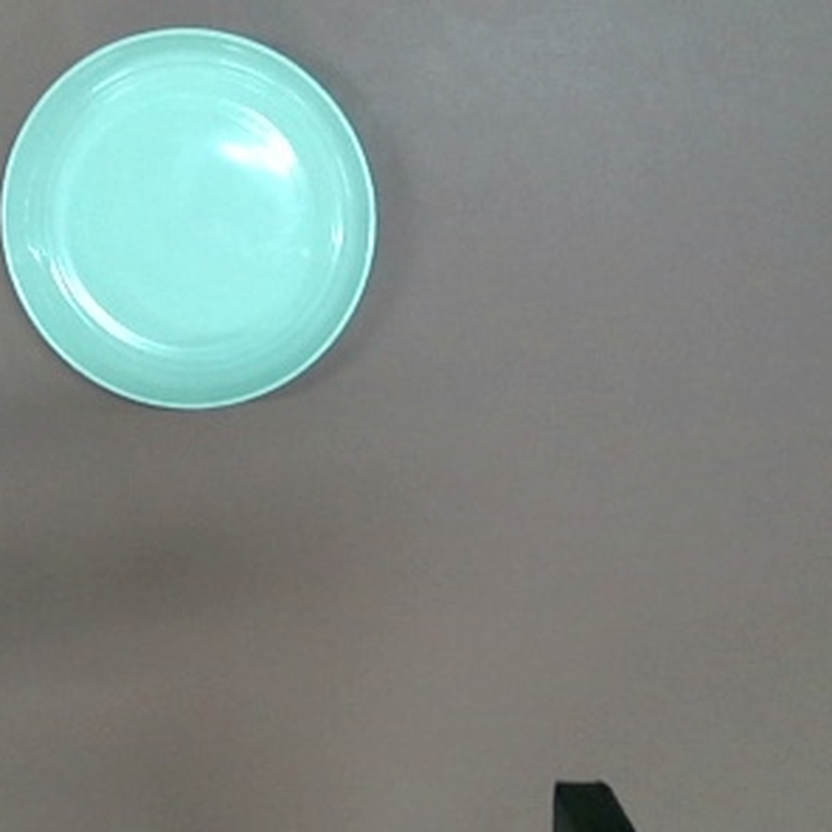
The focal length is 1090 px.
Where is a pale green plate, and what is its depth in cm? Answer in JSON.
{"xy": [189, 186], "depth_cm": 59.3}
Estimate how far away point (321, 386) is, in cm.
61.5
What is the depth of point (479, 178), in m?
0.592
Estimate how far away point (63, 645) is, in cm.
64.8
